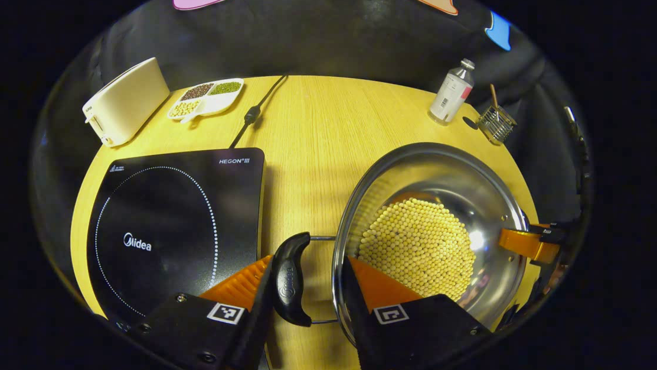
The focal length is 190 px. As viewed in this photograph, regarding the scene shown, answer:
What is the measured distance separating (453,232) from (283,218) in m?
0.209

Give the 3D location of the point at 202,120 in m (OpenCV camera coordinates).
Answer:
(-0.222, -0.133, 0.265)

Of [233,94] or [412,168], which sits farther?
[233,94]

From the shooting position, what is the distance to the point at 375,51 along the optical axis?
32.7 cm

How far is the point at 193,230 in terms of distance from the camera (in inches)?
4.92

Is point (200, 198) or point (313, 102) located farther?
point (313, 102)

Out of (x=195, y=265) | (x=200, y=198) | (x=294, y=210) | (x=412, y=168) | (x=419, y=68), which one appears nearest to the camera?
(x=195, y=265)

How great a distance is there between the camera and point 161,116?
0.858 feet

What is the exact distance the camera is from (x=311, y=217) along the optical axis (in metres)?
0.199

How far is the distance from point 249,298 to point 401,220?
173mm

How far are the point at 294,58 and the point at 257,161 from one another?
34.7 centimetres

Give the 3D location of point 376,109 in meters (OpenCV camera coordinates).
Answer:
(0.096, -0.162, 0.328)

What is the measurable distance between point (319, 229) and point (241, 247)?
8.7 cm

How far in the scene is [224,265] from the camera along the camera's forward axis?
0.383 feet

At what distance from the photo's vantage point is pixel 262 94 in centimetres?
31.7

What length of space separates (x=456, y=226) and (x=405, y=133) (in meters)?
0.191

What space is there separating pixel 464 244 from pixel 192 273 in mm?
294

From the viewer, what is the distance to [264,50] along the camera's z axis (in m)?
0.302

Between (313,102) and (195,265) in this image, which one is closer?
(195,265)

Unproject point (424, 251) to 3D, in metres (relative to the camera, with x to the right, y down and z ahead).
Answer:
(0.109, 0.084, 0.181)

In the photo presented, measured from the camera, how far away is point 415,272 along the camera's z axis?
16.8 cm

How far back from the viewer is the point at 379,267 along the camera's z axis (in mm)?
170

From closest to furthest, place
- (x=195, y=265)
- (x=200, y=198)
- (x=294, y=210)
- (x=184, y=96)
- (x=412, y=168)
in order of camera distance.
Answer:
(x=195, y=265) → (x=200, y=198) → (x=412, y=168) → (x=294, y=210) → (x=184, y=96)
